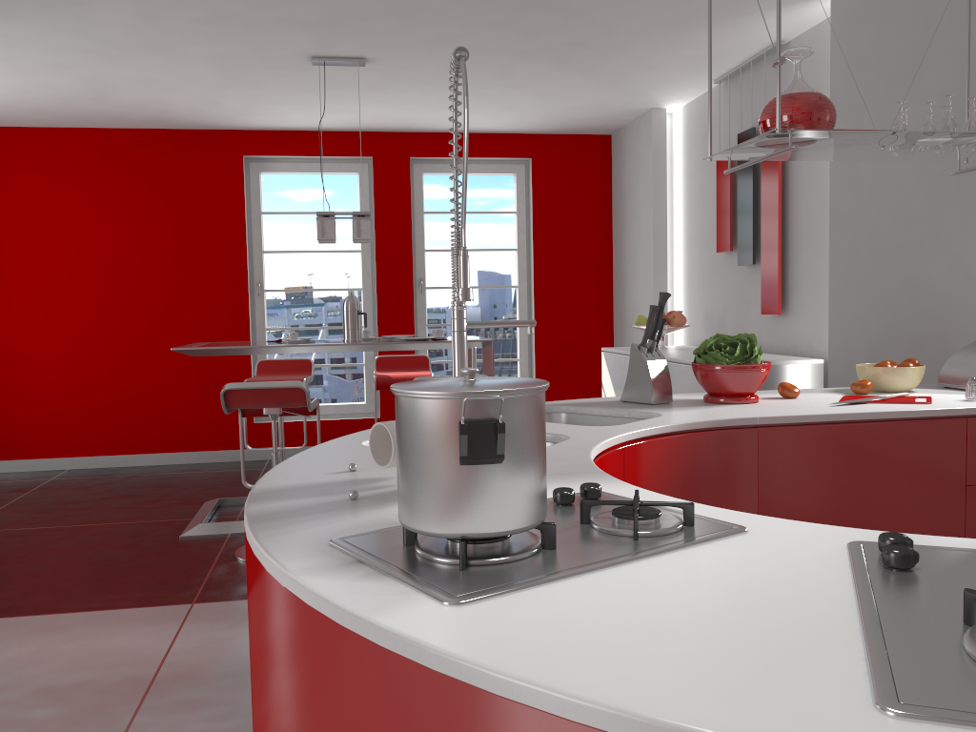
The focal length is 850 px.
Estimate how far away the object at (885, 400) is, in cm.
245.9
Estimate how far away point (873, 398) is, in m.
2.428
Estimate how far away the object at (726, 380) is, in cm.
251.5
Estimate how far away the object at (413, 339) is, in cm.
472.2
